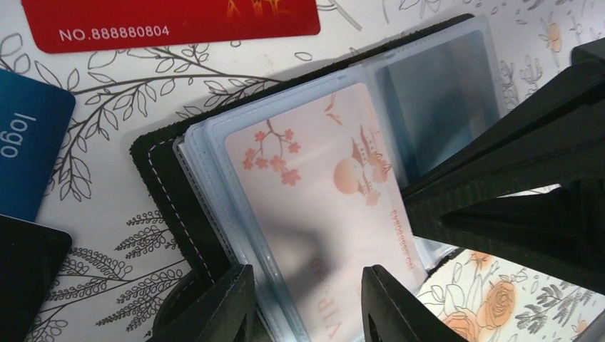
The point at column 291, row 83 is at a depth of 11.0 cm.
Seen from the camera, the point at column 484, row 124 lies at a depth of 14.7 cm.
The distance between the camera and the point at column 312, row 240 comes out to 10.2 cm.
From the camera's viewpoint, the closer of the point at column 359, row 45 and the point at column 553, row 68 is the point at column 359, row 45.
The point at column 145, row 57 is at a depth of 9.0 cm.
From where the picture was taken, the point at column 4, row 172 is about 7.7 cm away.
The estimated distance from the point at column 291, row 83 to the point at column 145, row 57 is 4.7 cm.
